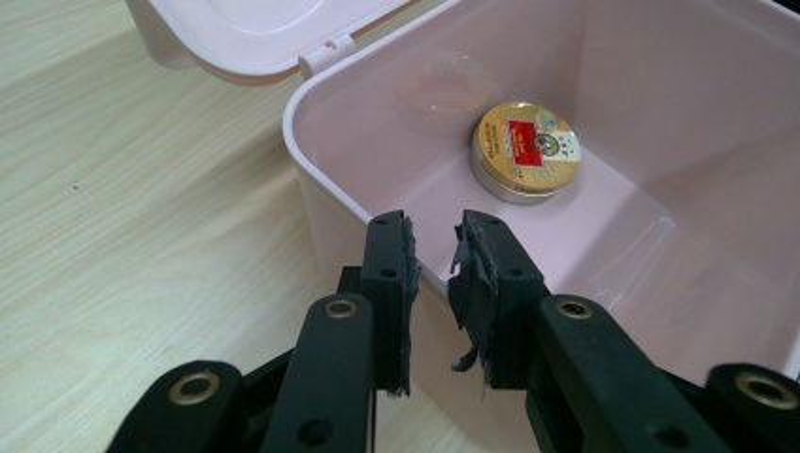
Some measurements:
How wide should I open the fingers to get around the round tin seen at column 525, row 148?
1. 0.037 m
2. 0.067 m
2.
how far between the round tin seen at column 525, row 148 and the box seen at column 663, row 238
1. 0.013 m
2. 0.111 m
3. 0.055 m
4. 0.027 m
2.
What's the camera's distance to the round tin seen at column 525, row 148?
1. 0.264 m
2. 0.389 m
1.
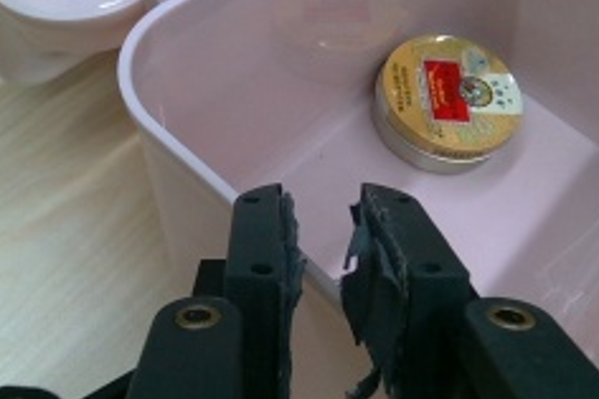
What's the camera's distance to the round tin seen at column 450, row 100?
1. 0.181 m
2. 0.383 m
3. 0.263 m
3.
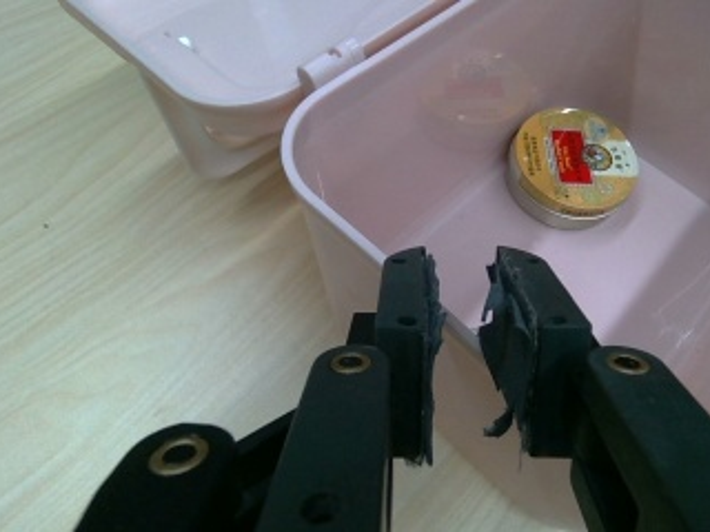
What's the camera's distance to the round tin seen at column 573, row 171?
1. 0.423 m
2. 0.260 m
2.
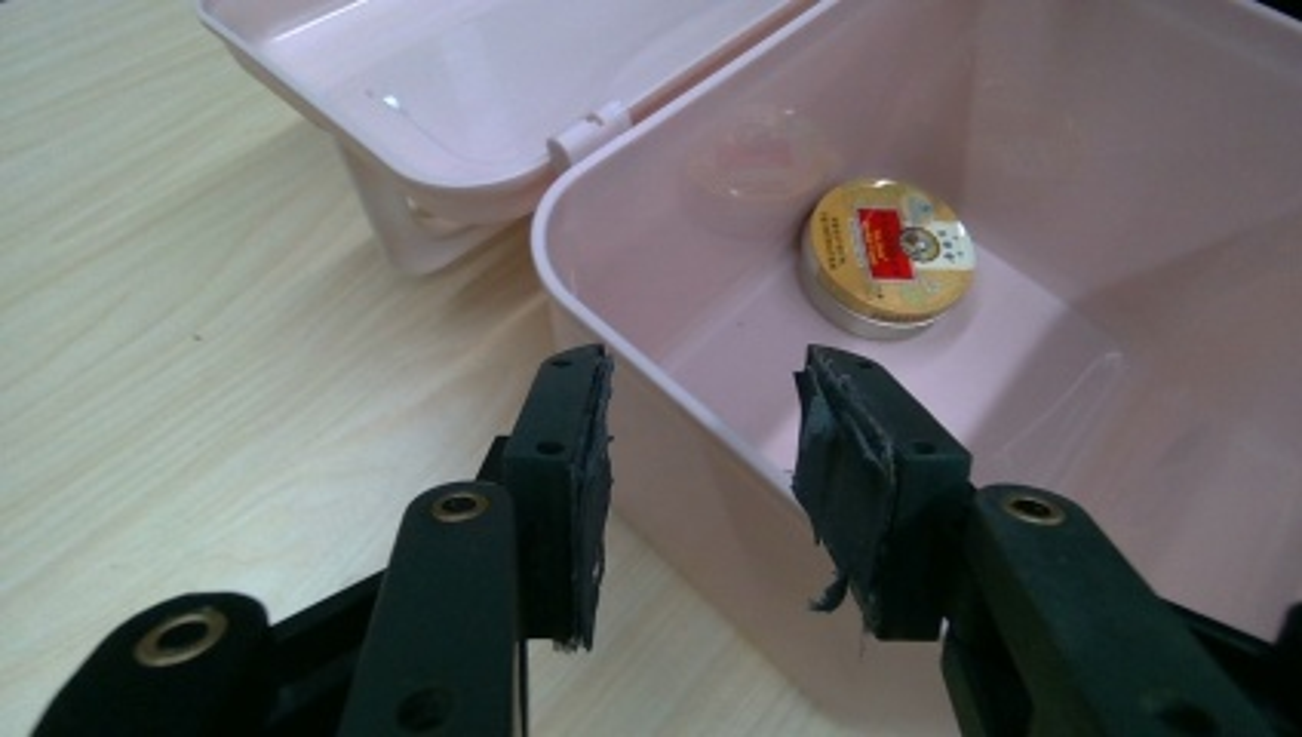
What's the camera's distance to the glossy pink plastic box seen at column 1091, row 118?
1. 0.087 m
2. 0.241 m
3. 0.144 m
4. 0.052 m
2.
